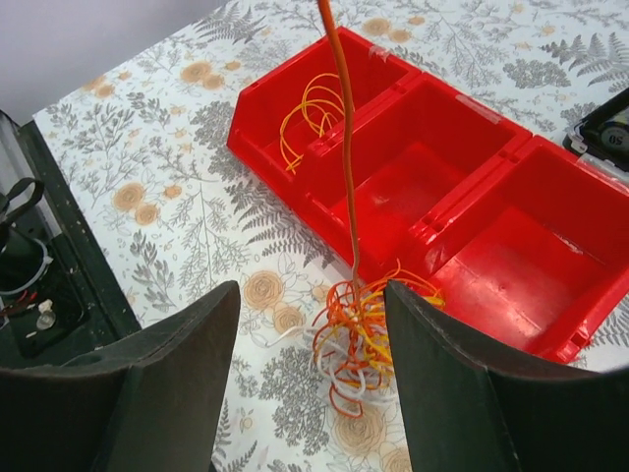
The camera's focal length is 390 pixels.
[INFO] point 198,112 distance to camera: 51 cm
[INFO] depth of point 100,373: 6 cm
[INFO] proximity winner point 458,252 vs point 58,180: point 458,252
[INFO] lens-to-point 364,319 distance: 29 cm
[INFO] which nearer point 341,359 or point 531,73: point 341,359
